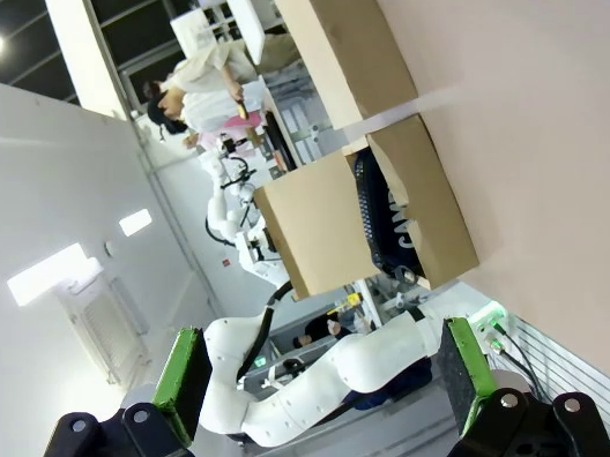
Q1. Of the surface at (367, 343) and the surface at (196, 192), which lies nearer to the camera?
A1. The surface at (367, 343).

Q2. Estimate, in the real 3D scene, the distance from the surface at (177, 149) to the surface at (81, 124). A rough figure will do.
A2. 2.0 metres.

Q3. between the surface at (177, 149) and the surface at (68, 275) which is further from camera
A3. The surface at (177, 149).

Q4. Does the surface at (261, 28) lie beyond 0.87 metres of the camera? True or false?
A4. True.

Q5. Check if the surface at (480, 0) is closer to camera than the surface at (81, 124). True or false?
A5. True.

